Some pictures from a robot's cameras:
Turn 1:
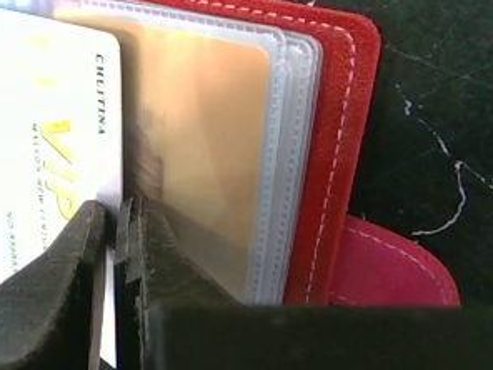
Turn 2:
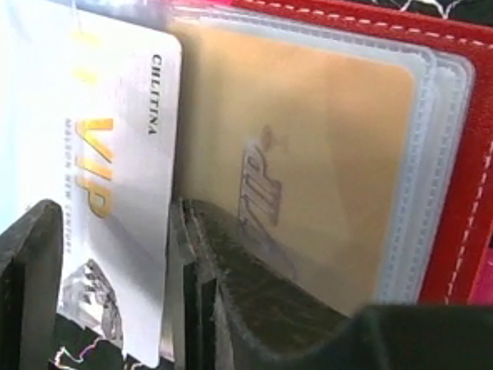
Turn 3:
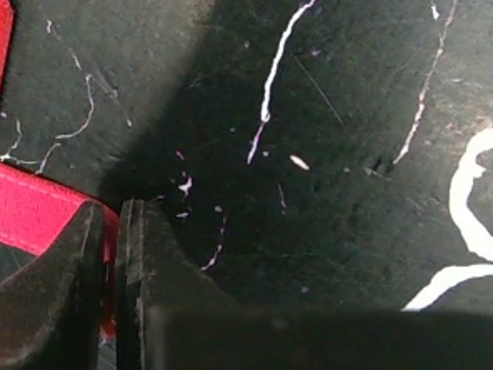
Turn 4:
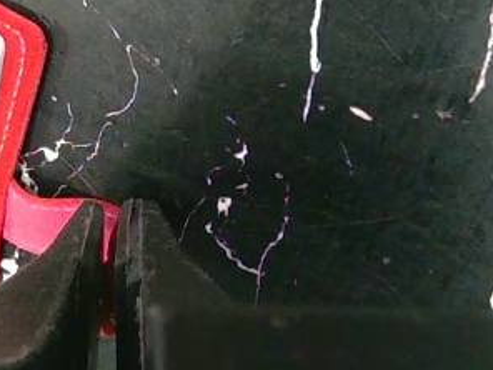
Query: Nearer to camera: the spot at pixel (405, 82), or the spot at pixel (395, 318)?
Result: the spot at pixel (395, 318)
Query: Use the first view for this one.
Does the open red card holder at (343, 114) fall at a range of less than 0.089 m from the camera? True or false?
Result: false
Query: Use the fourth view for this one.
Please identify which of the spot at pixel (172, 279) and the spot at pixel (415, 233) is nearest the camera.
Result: I'd say the spot at pixel (172, 279).
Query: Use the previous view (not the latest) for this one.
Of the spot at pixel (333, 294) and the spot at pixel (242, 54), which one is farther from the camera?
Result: It's the spot at pixel (333, 294).
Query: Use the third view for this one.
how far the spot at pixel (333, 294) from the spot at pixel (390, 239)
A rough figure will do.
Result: roughly 0.02 m
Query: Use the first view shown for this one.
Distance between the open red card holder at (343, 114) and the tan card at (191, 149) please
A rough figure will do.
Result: Roughly 0.03 m in a straight line.
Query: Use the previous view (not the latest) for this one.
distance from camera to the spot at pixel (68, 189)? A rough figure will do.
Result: About 0.15 m from the camera.
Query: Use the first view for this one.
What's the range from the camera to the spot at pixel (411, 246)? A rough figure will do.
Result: It's about 0.14 m away.
